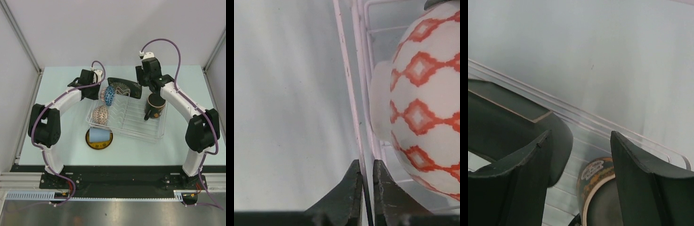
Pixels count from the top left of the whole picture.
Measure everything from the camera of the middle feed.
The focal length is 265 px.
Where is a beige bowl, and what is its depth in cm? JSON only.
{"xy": [444, 98], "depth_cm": 10.7}
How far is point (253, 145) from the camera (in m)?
0.226
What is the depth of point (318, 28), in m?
0.214
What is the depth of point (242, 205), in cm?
23.3
